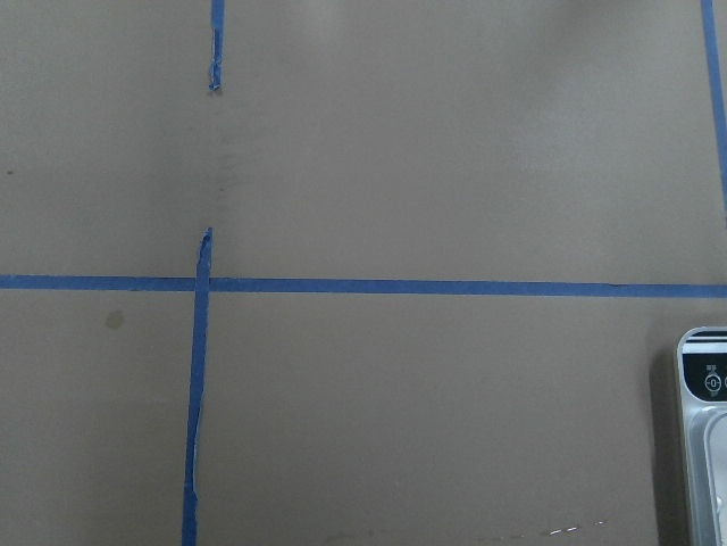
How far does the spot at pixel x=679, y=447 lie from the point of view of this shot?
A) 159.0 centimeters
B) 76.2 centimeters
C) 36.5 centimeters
C)
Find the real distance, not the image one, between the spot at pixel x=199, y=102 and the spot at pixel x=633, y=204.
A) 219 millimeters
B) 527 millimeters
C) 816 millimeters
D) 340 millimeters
D)
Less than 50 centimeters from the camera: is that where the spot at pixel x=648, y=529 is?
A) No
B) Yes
B)
